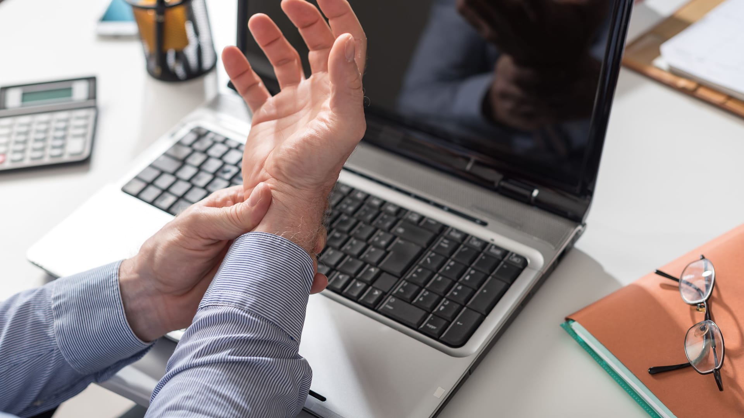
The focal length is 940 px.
The black laptop keyboard seen at (360, 244) is further than the shirt cuff seen at (265, 280) by how much? about 0.129 metres
I want to know how far the spot at pixel (170, 53) is from the camera. about 1.101 metres
Along the viewing direction, how far away is the keyboard key seen at (462, 328)? about 0.798 metres
How far away does the spot at pixel (405, 0) sit from the point where this was shot? about 0.887 metres
